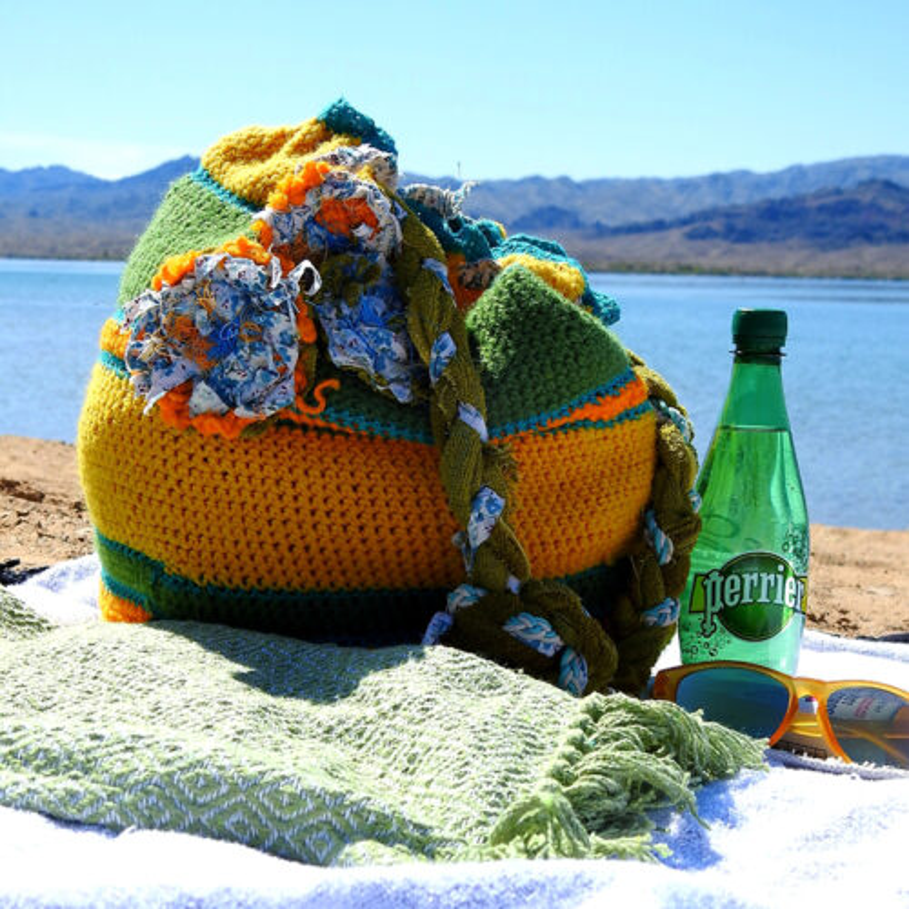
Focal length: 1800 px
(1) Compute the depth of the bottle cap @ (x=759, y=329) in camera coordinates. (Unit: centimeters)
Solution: 99.2 centimeters
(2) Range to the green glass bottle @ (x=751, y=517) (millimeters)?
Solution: 1012 millimeters
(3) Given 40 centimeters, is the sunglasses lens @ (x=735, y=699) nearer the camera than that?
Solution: No
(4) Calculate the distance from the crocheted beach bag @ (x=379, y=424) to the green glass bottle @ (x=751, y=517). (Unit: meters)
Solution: 0.224 meters
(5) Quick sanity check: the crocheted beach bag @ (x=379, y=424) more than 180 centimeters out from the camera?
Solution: No
